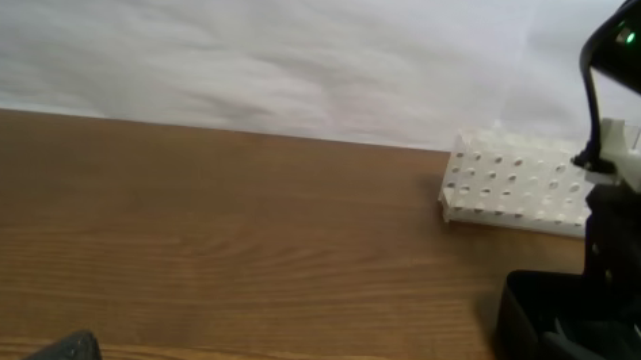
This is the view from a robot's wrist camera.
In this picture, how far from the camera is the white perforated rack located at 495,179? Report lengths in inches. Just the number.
18.3
